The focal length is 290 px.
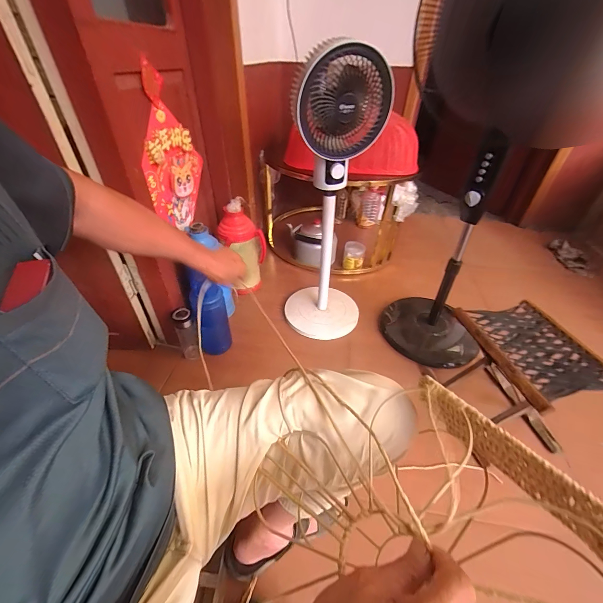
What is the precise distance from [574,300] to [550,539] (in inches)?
58.06

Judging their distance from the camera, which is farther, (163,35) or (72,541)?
(163,35)

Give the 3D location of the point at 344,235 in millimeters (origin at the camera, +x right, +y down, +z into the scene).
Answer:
(265, -407, 1795)

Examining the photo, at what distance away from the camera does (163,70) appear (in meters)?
0.88

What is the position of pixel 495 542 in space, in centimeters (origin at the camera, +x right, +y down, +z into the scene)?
(21.2, 26.4, 31.1)

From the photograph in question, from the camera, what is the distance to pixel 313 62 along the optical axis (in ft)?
1.96

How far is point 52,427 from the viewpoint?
0.730ft

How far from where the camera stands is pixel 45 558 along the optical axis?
0.19 meters

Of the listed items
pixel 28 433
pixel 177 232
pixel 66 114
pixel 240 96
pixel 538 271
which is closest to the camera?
pixel 28 433

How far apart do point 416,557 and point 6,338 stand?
34.7cm

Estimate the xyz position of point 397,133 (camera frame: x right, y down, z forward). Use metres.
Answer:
(0.376, -0.655, 1.134)

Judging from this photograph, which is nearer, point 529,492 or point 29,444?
point 29,444

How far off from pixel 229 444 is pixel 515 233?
206.2cm

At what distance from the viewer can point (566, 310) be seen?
1.28 meters

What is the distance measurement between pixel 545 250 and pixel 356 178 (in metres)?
1.29

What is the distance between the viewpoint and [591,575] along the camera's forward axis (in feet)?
0.87

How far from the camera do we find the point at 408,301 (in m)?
1.24

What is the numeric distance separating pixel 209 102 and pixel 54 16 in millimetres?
564

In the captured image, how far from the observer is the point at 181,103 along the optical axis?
973 millimetres

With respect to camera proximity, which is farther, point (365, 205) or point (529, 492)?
point (365, 205)

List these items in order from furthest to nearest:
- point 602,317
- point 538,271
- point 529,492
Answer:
point 538,271 → point 602,317 → point 529,492

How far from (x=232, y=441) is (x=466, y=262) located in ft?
5.26

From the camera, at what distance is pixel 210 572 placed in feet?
1.83
